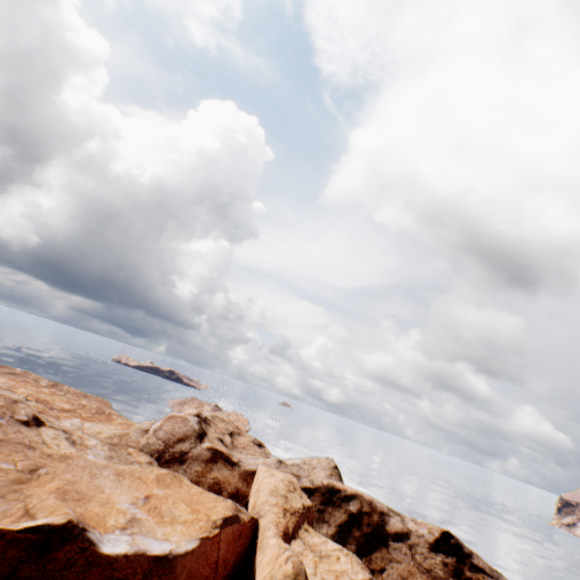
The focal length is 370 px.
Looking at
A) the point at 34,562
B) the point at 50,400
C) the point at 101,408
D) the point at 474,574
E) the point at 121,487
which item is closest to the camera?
the point at 34,562

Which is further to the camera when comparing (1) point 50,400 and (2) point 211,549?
(1) point 50,400

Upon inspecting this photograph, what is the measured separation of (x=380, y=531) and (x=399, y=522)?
8.10ft

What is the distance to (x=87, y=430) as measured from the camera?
140 feet

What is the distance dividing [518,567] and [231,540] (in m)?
76.6

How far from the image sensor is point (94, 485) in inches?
983

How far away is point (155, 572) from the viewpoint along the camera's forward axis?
64.6 ft

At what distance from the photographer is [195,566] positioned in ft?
72.7

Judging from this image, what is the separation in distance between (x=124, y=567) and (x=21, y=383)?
125 feet

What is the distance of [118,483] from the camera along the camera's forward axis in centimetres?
2624

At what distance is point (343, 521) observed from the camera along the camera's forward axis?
40.4 meters

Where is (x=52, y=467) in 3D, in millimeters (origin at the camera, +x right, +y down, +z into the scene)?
(-16079, 11857, 24866)

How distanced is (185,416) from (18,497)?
26.0 metres

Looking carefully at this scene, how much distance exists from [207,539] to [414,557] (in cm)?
2587

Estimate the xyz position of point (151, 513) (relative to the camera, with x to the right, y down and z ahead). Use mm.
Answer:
(-8777, 13915, 23764)

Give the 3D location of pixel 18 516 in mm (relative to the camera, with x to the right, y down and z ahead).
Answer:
(-12802, 10596, 17491)

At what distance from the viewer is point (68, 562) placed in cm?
1770

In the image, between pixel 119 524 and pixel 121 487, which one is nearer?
pixel 119 524

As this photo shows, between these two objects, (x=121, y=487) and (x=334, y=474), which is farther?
(x=334, y=474)

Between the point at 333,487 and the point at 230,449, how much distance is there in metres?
14.5

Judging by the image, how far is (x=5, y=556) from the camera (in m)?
16.4

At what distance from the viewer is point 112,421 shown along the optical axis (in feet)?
163

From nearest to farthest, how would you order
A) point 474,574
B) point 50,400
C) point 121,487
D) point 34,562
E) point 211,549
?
point 34,562
point 211,549
point 121,487
point 474,574
point 50,400
